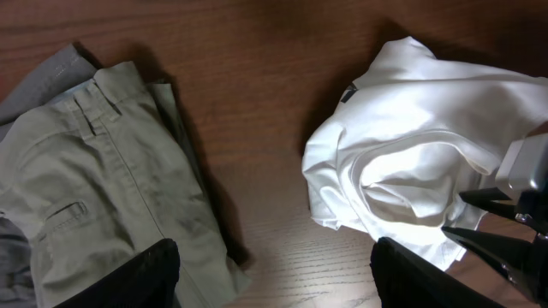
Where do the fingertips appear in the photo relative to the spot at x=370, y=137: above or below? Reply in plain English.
The fingertips appear below the spot at x=370, y=137 in the photo.
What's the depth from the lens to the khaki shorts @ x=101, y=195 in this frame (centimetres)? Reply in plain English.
The depth of the khaki shorts @ x=101, y=195 is 26.9 cm.
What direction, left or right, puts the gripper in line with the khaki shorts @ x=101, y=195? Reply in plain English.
Horizontally, the khaki shorts @ x=101, y=195 are offset from the gripper to the left.
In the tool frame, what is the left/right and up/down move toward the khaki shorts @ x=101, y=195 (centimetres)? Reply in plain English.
To line the gripper up with the khaki shorts @ x=101, y=195 in its own frame, it should move 17.0 cm to the left and 8.3 cm down.
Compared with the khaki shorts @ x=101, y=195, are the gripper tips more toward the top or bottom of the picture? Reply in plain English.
The gripper tips are nearer the bottom of the picture than the khaki shorts @ x=101, y=195.
